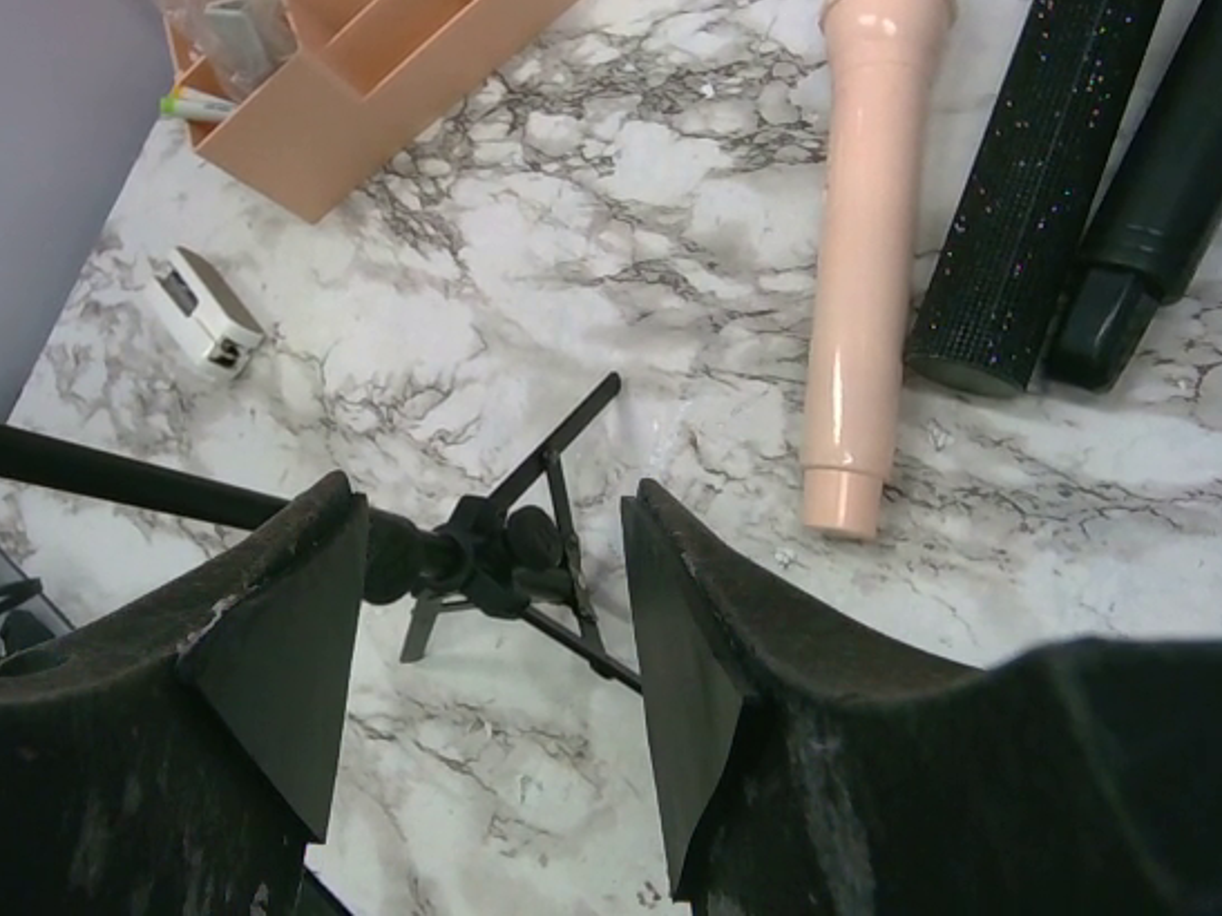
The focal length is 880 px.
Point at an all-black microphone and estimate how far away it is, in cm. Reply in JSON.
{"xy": [1006, 258], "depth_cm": 27.6}
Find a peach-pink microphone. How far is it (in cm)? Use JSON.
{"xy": [888, 16], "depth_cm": 31.9}
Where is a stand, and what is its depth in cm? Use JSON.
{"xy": [481, 559], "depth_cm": 26.7}
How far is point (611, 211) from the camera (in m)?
0.413
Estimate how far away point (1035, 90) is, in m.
0.287
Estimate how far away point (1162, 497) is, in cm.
26.6
